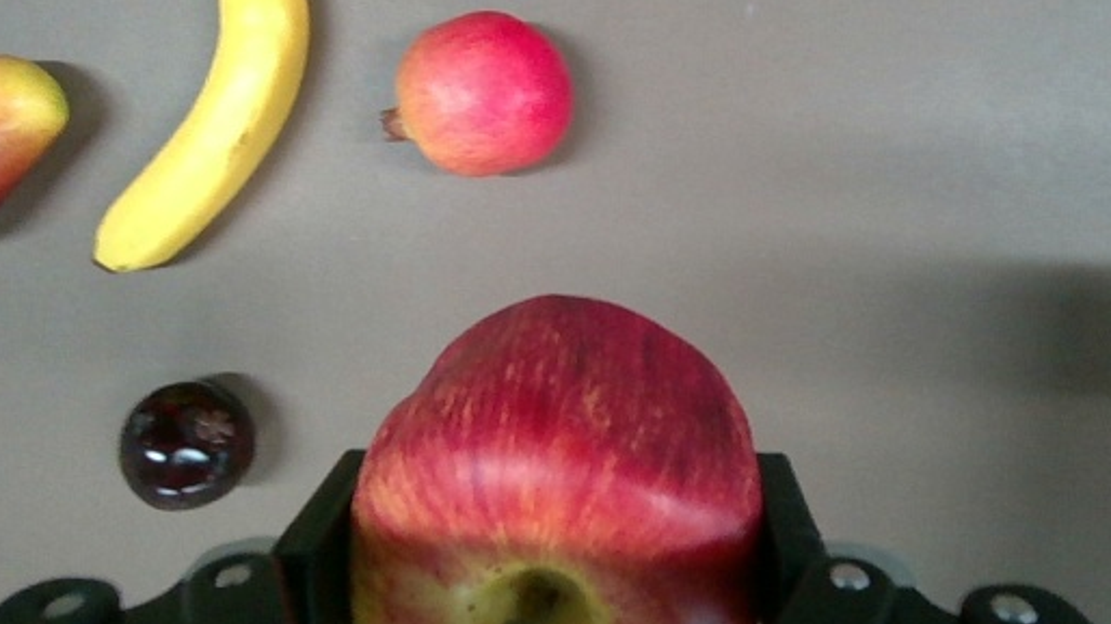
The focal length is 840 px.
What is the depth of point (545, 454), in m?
0.118
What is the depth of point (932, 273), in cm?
42.9
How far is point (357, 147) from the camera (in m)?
0.429
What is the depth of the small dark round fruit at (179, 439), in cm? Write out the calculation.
True size ≈ 5.9 cm
Edges: (142, 402), (229, 489)
Apparent size = √((229 − 142)² + (489 − 402)²) = 123 px
Depth = focal length × true size ÷ apparent size = 840 × 5.9 ÷ 123 = 40.3 cm
